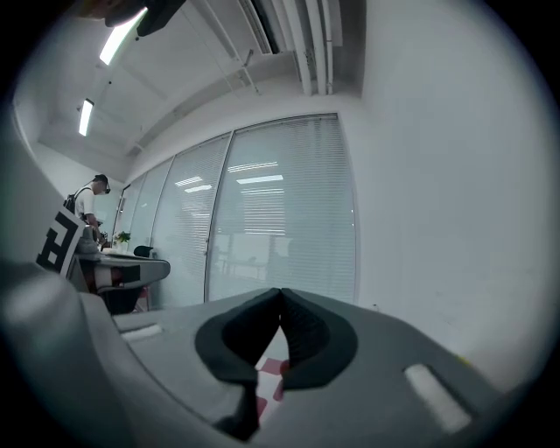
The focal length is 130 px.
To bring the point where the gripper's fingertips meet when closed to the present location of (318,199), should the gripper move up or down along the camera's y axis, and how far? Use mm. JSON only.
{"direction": "up", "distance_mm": 223}

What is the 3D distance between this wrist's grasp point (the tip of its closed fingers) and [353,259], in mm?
752

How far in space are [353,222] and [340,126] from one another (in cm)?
83.7

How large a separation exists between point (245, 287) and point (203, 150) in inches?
60.69

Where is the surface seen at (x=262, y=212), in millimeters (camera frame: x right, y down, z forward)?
(-141, -90, 925)

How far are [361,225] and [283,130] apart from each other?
1036 millimetres

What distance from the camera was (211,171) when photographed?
1.172 metres

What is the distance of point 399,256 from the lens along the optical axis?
0.611 meters

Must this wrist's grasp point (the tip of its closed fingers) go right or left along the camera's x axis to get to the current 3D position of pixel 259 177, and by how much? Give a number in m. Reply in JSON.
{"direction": "left", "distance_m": 0.170}

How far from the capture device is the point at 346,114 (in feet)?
2.997

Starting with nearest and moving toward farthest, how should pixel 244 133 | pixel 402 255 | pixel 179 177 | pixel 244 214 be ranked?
pixel 402 255
pixel 244 214
pixel 244 133
pixel 179 177

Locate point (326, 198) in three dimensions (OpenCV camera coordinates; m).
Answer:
(0.292, -0.174, 0.827)

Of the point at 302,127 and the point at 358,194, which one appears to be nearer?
the point at 358,194

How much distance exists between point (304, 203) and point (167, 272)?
31.59 inches

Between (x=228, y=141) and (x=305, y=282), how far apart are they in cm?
146.3

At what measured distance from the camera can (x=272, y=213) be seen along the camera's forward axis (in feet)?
2.963

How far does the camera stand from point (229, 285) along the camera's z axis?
0.871 metres

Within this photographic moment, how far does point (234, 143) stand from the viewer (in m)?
1.187

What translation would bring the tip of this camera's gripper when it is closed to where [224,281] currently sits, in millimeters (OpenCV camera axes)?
(-418, 364, 784)

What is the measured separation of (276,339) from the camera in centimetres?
69.8

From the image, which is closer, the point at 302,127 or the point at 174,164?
the point at 302,127

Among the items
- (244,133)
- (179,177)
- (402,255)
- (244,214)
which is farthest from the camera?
(179,177)

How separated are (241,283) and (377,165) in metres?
1.256

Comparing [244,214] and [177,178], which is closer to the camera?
[244,214]

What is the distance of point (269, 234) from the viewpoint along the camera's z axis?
87.6cm

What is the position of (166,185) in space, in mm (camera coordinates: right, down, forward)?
(-1526, -529, 1388)

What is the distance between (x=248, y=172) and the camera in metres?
1.043
